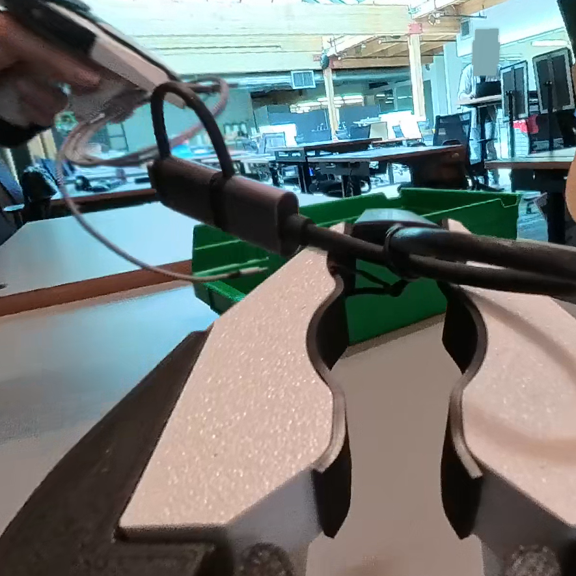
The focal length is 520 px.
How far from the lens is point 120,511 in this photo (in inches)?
2.80

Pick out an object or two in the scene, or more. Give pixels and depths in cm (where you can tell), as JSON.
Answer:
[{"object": "green bin", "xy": [448, 209]}, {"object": "black cable", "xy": [482, 260]}, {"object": "chunky black plug", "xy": [232, 189], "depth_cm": 13.4}]

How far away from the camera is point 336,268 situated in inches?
4.55

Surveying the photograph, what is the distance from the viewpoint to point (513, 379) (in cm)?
7.8

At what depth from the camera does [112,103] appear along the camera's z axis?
16.52 inches

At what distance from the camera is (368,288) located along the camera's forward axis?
0.38 m

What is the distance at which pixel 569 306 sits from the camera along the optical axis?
0.45 metres
